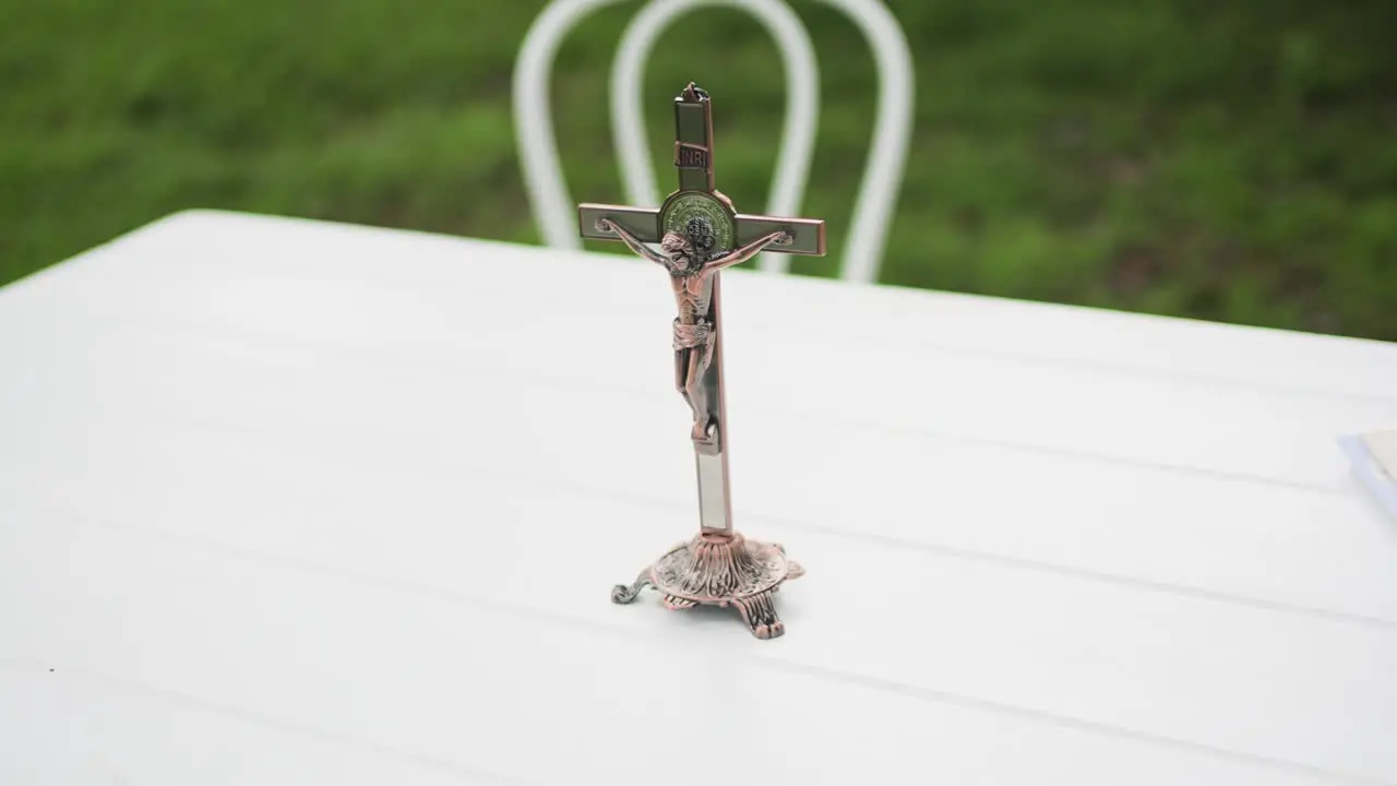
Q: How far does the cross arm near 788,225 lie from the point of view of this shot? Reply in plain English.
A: The cross arm near 788,225 has a depth from the camera of 86.6 centimetres.
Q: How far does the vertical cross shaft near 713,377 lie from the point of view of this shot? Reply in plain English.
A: The vertical cross shaft near 713,377 has a depth from the camera of 90.1 centimetres.
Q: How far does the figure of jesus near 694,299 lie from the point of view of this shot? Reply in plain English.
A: The figure of jesus near 694,299 has a depth from the camera of 88.6 centimetres.
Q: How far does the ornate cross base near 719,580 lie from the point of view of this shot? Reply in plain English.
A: The ornate cross base near 719,580 has a depth from the camera of 92.6 centimetres.
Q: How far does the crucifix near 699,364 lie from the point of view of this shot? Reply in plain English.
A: The crucifix near 699,364 has a depth from the camera of 89.3 centimetres.
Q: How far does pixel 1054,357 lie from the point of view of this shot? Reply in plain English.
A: Pixel 1054,357 has a depth from the camera of 114.4 centimetres.
